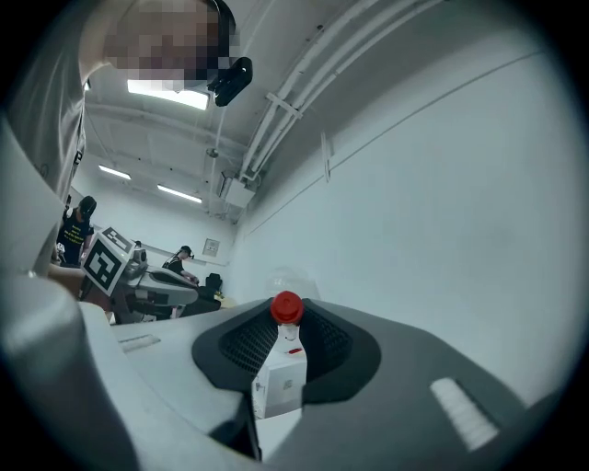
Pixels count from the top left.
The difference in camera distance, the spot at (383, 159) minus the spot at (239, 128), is -1.27 m.
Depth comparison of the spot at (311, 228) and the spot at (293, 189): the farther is the spot at (293, 189).
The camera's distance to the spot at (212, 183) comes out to 2.48 m.
